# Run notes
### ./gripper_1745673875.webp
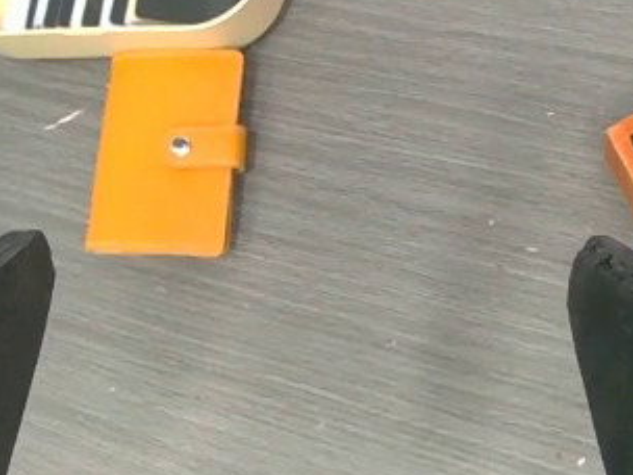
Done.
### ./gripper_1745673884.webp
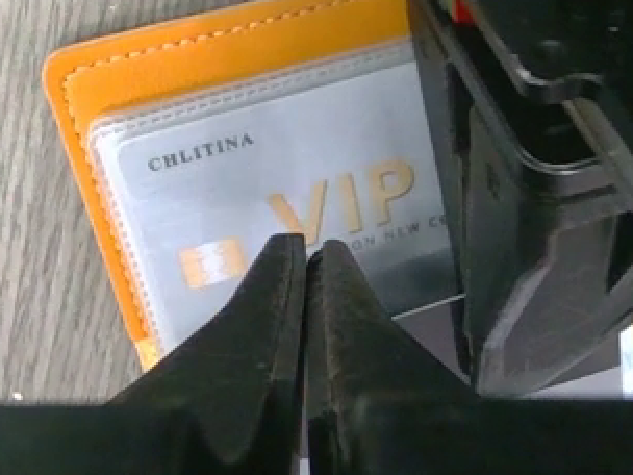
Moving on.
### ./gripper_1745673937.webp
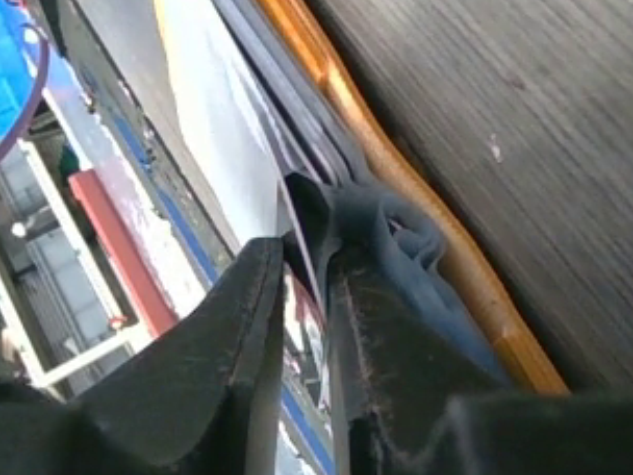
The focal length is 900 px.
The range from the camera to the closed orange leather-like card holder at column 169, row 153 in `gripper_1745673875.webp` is 439 mm.
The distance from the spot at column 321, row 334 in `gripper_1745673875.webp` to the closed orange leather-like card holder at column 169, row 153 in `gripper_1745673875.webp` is 114 mm.
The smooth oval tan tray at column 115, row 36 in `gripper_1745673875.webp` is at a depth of 440 mm.
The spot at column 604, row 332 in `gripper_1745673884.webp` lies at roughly 161 mm from the camera.
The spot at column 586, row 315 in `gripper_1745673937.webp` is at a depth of 101 mm.
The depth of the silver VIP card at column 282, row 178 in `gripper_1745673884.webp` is 157 mm.
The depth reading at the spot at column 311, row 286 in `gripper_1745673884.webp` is 122 mm.
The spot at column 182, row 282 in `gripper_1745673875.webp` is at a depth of 449 mm.
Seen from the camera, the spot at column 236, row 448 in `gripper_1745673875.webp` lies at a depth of 427 mm.
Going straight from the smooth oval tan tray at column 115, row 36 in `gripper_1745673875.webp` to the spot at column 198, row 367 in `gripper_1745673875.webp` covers 167 mm.
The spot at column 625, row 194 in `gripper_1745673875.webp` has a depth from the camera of 394 mm.
